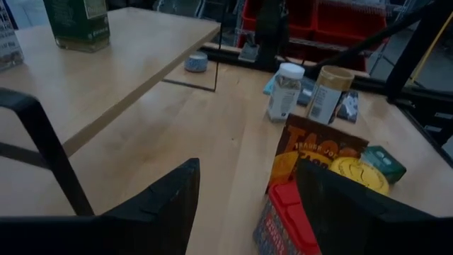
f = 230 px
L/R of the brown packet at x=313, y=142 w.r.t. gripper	right
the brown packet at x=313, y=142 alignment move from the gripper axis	right: 0.08 metres, down: 0.04 metres
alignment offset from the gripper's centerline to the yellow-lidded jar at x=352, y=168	right: 0.10 metres, down: 0.05 metres
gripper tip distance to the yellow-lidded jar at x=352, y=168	0.14 metres
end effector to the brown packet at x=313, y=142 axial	0.12 metres
